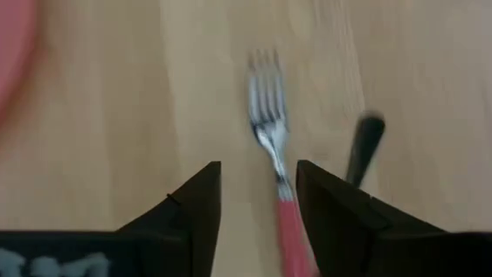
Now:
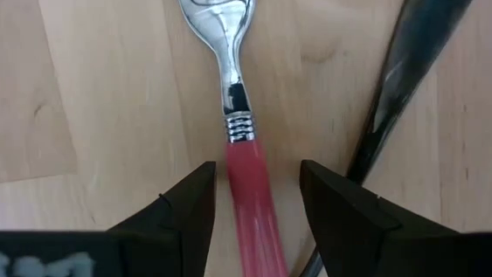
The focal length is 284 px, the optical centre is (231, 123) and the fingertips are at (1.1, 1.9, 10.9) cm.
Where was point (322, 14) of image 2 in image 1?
[320, 138]
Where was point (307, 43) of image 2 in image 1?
[314, 152]
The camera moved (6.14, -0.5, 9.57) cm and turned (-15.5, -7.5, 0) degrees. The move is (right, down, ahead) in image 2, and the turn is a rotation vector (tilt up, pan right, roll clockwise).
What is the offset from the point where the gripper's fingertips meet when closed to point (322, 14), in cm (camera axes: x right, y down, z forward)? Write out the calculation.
In image 1: (320, 138)
Lens distortion: small
With the camera's turn undone = (320, 138) rotated by (15.5, 7.5, 0) degrees = (366, 59)
Shift in y = 59 - 14 = 45 px
Pixels from centre = 59 - 123 = -64 px
Depth = (focal length · move down - pixels from centre · move ahead) / shift = (284 · (-0.5) - (-64) · 9.57) / 45 = (-142 - (-612.48)) / 45 = 470.48 / 45 = 10.5 cm
Right of the camera = (x - centre x) · depth / focal length = (322 - 231) · 10.5 / 284 = 3.4 cm
Down from the camera = (y - centre y) · depth / focal length = (14 - 123) · 10.5 / 284 = -4.0 cm
From the fingertips = (right, down, depth) - fingertips = (3.4, -4.0, 10.5) - (1.1, 1.9, 10.9) = (2.3, -5.9, -0.4) cm
Would closing now pinch that exact spot? no
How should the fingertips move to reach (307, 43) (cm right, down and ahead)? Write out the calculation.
In image 1: (314, 152)
Lens distortion: small
With the camera's turn undone = (314, 152) rotated by (15.5, 7.5, 0) degrees = (357, 74)
Shift in x = 357 - 307 = 50 px
Pixels from centre = 357 - 231 = 126 px
Depth = (focal length · move right - pixels from centre · move ahead) / shift = (284 · 6.14 - 126 · 9.57) / 50 = (1743.76 - 1205.82) / 50 = 537.94 / 50 = 10.8 cm
Right of the camera = (x - centre x) · depth / focal length = (307 - 231) · 10.8 / 284 = 2.9 cm
Down from the camera = (y - centre y) · depth / focal length = (43 - 123) · 10.8 / 284 = -3.0 cm
From the fingertips = (right, down, depth) - fingertips = (2.9, -3.0, 10.8) - (1.1, 1.9, 10.9) = (1.8, -4.9, -0.1) cm
Would closing now pinch that exact spot? no
